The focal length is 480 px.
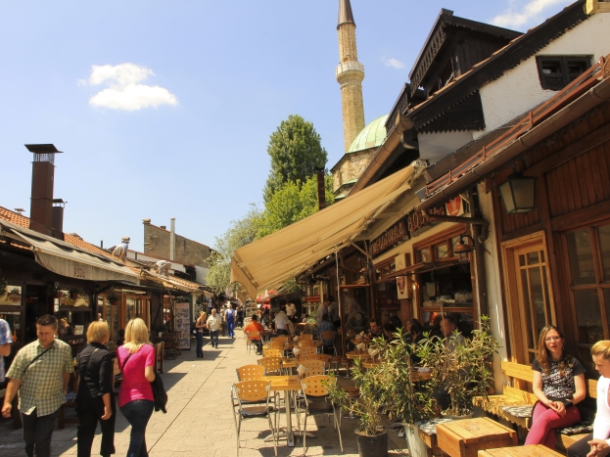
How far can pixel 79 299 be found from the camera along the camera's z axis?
10.4 m

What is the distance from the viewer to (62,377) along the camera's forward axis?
14.3 feet

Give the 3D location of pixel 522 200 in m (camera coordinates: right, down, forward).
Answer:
(2.06, -0.27, 4.57)

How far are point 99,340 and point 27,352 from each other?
0.61 metres

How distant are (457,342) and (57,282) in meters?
7.41

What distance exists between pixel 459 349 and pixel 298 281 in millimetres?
15711

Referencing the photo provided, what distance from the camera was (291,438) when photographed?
554 cm

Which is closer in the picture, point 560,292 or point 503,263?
point 560,292

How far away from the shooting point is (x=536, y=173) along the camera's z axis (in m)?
4.60

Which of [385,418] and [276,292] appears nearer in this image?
[385,418]

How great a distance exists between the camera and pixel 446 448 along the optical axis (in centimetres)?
401

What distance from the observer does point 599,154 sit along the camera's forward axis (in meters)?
3.85

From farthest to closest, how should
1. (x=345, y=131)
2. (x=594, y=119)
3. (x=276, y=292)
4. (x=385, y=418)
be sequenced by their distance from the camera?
(x=345, y=131), (x=276, y=292), (x=385, y=418), (x=594, y=119)

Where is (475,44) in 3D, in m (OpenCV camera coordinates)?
(2.86, -3.10, 8.09)

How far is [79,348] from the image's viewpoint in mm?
8817

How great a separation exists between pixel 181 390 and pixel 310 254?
3698mm

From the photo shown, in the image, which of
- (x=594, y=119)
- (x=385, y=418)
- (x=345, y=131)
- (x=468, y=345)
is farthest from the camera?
(x=345, y=131)

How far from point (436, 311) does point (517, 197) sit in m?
3.93

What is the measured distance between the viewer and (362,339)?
9961 mm

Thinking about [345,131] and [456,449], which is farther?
[345,131]

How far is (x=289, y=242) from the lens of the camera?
7082 mm

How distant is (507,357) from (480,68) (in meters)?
3.89

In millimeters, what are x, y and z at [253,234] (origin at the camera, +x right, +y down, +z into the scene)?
(-4276, 482, 39159)
